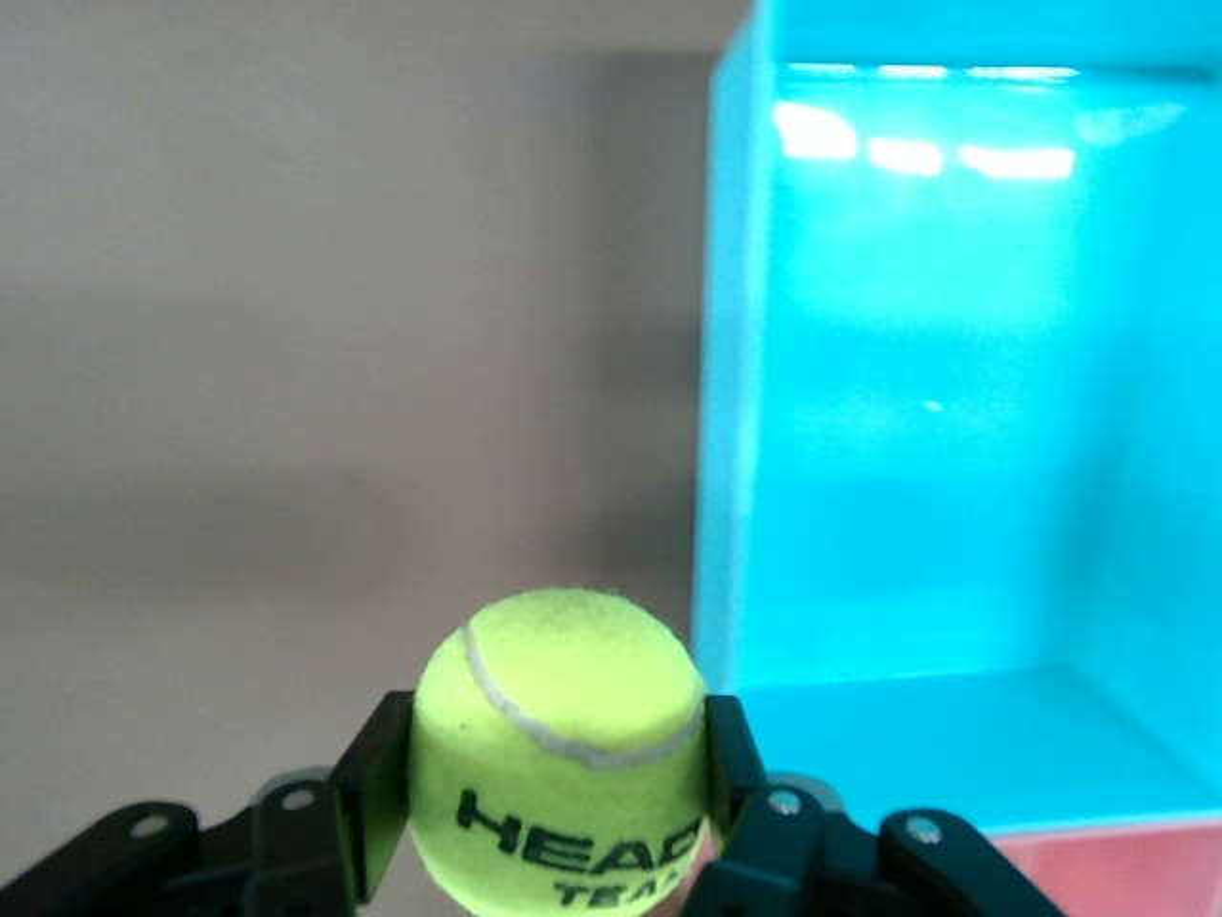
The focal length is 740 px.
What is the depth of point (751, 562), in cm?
37.0
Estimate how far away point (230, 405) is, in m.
0.315
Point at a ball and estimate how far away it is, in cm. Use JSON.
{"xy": [562, 746], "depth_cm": 12.6}
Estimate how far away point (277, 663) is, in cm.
35.5
